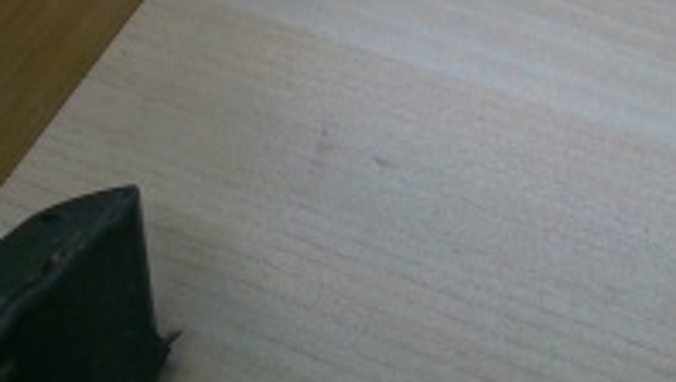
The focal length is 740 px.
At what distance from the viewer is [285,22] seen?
0.130 m

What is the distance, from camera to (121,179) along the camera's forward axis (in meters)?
0.120

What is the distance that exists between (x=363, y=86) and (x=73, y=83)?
47 millimetres

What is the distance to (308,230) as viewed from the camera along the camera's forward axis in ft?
0.366

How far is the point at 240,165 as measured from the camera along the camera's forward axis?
11.8 cm

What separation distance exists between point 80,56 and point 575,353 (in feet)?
0.297

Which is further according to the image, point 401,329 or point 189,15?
point 189,15

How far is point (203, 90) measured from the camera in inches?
4.92

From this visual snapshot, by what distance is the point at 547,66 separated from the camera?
0.121 metres

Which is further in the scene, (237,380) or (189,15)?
(189,15)

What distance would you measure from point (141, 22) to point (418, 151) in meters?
0.054

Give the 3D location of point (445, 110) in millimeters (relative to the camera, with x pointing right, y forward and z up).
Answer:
(18, 119, 13)

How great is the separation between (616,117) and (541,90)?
0.013 metres

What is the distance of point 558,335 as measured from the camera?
0.329ft

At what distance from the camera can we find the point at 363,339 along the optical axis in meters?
0.103

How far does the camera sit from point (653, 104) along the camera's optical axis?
0.380ft

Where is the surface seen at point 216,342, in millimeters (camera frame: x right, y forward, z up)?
(-16, 106, -21)

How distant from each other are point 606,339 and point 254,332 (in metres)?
0.049

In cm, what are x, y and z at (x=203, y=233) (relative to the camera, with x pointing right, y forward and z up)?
(-2.0, 11.3, -0.6)

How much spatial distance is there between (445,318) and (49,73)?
72 mm
